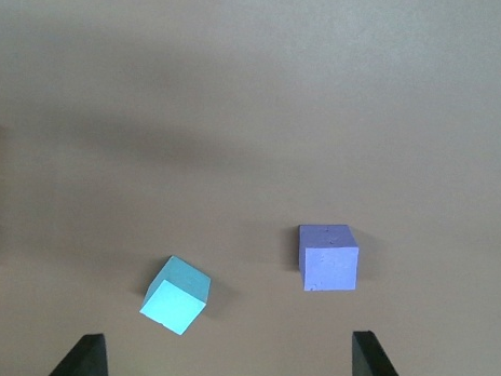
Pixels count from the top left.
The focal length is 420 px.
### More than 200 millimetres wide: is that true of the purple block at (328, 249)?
No.

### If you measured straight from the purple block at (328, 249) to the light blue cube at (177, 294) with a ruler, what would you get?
approx 189 millimetres

